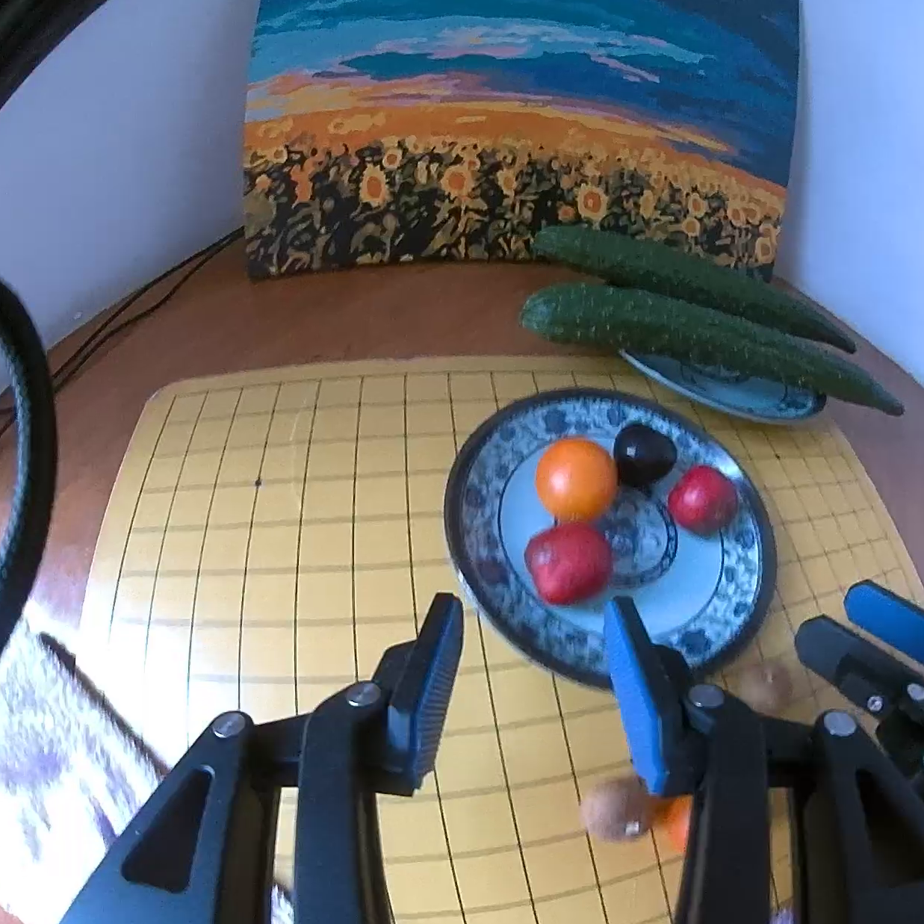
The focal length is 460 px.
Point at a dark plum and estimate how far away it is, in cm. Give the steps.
Location: (643, 453)
Edge pixels: (626, 488), (656, 429)
Span in the image = sqrt((656 - 626)^2 + (488 - 429)^2) = 66 px
True span ≈ 3.0 cm
Depth = focal length * true span / span in the image = 460 * 3.0 / 66 = 20.9 cm
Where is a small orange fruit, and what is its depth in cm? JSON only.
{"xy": [674, 822], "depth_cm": 12.4}
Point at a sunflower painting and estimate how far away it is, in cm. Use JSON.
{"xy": [520, 130], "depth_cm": 27.3}
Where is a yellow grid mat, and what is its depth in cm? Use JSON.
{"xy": [266, 548], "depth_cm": 16.8}
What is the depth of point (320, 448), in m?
0.202
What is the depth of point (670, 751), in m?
0.066
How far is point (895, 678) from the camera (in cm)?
9.5
